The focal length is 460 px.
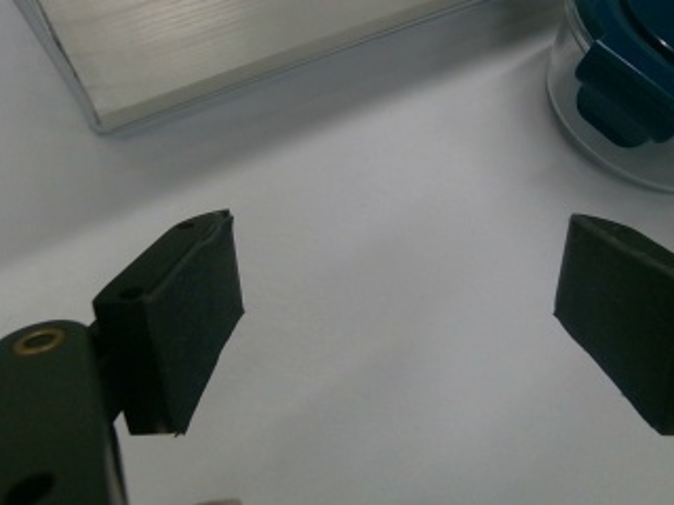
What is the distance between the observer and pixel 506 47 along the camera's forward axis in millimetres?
276

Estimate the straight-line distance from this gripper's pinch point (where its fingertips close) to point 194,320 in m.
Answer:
0.05

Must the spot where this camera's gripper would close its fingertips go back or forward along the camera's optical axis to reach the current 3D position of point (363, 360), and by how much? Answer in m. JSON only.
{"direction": "forward", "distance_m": 0.078}

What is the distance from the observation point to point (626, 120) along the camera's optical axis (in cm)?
18.1

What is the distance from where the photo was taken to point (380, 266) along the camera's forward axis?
205mm

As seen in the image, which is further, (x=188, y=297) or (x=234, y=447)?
(x=234, y=447)

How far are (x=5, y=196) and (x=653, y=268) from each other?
0.796ft

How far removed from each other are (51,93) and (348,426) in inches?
8.50

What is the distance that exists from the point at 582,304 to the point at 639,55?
137 mm

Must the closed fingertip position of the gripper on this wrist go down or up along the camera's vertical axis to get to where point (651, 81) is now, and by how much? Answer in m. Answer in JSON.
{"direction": "up", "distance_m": 0.063}

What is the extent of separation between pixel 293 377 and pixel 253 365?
0.02 m

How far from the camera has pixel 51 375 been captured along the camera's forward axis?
65 millimetres

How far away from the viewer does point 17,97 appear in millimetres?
234

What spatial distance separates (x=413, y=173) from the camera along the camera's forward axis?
229 millimetres

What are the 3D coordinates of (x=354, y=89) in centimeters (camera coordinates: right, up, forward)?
(1.0, 9.0, 25.2)

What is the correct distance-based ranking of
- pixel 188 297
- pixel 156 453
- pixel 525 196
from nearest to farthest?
pixel 188 297 < pixel 156 453 < pixel 525 196

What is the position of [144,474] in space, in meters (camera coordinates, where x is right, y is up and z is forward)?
(-0.067, -0.078, 0.164)

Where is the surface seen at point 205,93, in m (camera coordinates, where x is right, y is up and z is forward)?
(-0.066, 0.080, 0.235)

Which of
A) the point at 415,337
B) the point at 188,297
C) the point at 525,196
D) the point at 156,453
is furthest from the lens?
the point at 525,196

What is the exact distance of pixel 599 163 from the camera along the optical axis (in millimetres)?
240

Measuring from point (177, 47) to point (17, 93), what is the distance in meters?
0.08

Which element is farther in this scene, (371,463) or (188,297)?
(371,463)

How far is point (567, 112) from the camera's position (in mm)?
222

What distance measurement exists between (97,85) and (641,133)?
24.6 centimetres

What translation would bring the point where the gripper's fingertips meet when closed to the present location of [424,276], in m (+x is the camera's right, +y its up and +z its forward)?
(0.027, -0.015, 0.097)

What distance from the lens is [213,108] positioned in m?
0.24

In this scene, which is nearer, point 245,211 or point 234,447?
point 234,447
